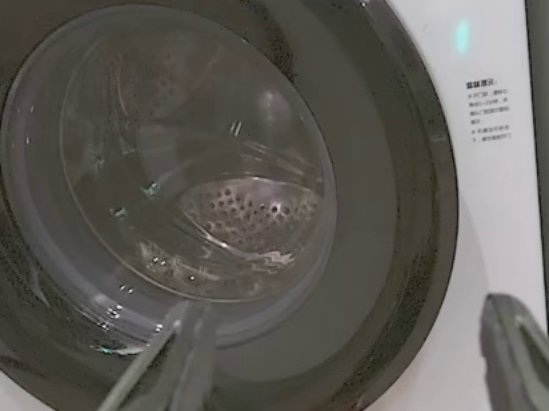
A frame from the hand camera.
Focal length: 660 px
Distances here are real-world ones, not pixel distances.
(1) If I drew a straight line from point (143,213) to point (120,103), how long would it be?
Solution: 4.2 inches
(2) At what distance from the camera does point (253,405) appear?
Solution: 23.0 inches
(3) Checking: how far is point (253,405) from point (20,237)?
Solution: 10.3 inches
